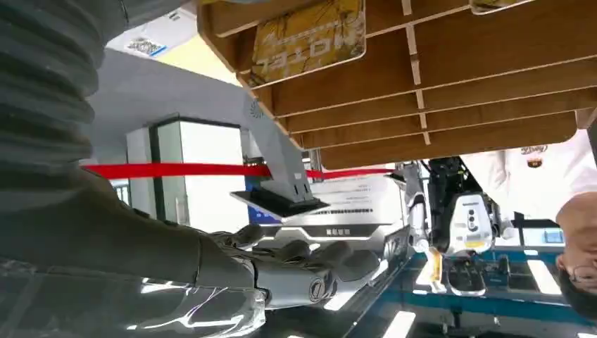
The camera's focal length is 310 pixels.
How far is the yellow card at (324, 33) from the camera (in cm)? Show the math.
Real size ≈ 5.6 cm
Edges: (252, 55), (365, 22)
Size in pixels = √((365 − 252)² + (55 − 22)²) = 118 px
Depth = focal length × real size / size in pixels = 310 × 5.6 / 118 = 14.7 cm
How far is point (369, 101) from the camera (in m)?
0.22
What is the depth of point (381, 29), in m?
0.15
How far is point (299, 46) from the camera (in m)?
0.14
